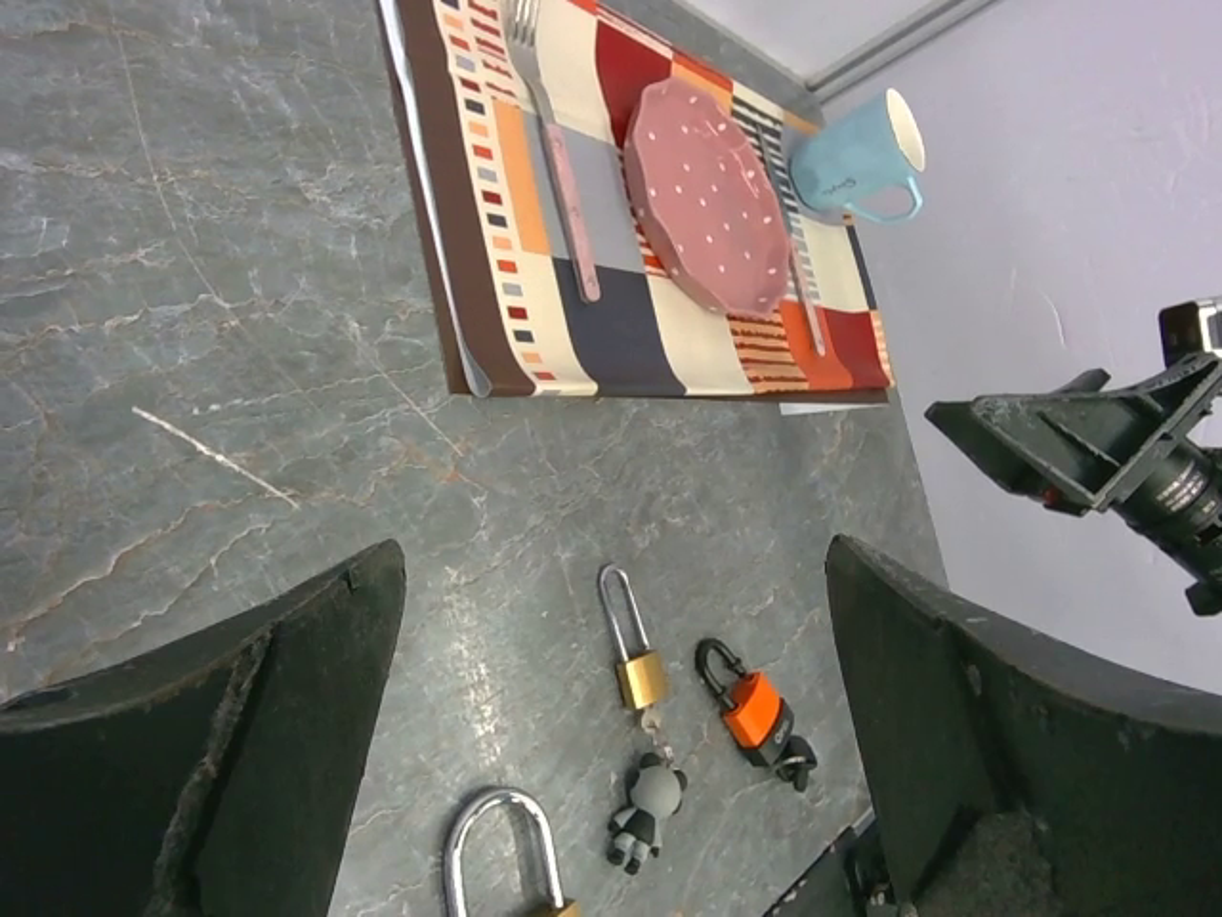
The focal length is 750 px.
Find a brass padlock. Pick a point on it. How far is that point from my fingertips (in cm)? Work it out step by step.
Where the fingertips would meet: pixel (613, 555), depth ≈ 14.9 cm
Brass padlock: pixel (642, 673), depth ≈ 41.6 cm
Ahead = object depth - fingertip depth = 41.6 - 14.9 = 26.7 cm
Right of the fingertips ≈ 1.3 cm
Down from the fingertips ≈ 9.9 cm
Total distance = sqrt(ahead^2 + right^2 + down^2) = sqrt(26.7^2 + 1.3^2 + 9.9^2) = 28.5 cm
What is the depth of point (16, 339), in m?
0.25
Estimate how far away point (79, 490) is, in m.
0.25
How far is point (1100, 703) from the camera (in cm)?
6.8
